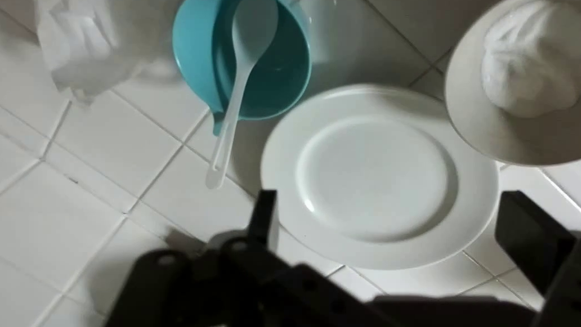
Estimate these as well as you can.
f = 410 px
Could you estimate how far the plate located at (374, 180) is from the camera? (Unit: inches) Its depth is about 14.8 inches.
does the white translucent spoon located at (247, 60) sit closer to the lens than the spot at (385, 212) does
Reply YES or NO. YES
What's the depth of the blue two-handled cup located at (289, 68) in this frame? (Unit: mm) Roughly 322 millimeters.
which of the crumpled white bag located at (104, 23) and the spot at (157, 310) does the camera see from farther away That's the crumpled white bag located at (104, 23).
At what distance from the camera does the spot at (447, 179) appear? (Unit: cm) Roughly 35.5 centimeters from the viewpoint.
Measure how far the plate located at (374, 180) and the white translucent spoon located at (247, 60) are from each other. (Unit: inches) Roughly 6.2 inches.
